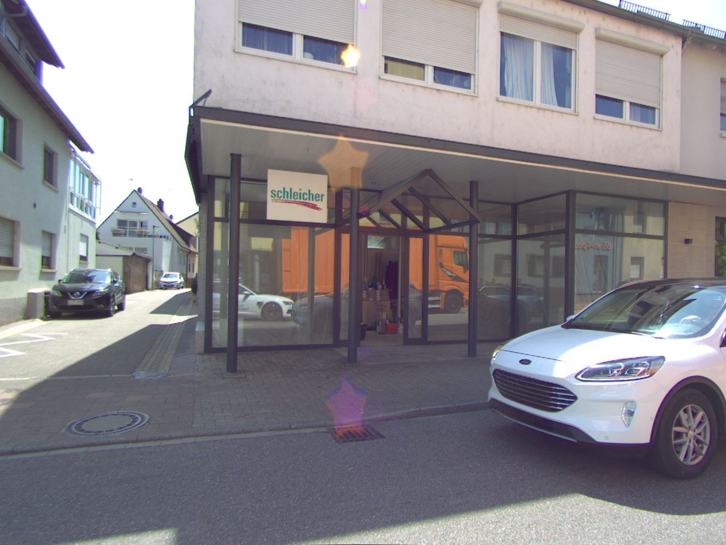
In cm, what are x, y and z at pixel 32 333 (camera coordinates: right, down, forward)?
(-742, 131, 1003)

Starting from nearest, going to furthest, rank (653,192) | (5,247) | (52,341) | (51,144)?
(52,341)
(653,192)
(5,247)
(51,144)

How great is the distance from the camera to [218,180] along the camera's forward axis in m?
9.42

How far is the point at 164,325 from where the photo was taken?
12332 millimetres

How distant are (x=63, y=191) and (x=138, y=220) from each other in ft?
101

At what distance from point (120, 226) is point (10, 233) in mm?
31246

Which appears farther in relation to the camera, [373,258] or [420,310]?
[373,258]

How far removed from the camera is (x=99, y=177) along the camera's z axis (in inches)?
927

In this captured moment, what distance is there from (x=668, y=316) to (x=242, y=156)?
654 cm

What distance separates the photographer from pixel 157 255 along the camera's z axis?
42061mm

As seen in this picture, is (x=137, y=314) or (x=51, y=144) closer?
(x=137, y=314)

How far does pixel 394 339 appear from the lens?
9859mm

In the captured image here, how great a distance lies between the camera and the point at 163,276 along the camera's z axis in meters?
39.9

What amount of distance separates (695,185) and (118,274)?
31.7m

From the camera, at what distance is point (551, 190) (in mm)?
9523

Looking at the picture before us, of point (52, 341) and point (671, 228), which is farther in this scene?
point (671, 228)

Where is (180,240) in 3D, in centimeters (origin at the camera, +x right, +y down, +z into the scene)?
(-1960, -332, 4803)

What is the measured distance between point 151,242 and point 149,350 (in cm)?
3713

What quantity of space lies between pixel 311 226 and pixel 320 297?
140 cm

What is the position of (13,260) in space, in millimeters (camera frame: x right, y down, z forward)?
(-10320, -328, 13200)

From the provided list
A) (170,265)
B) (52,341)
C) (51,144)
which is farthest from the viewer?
(170,265)

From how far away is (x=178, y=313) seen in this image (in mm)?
15752

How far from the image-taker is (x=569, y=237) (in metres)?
9.17
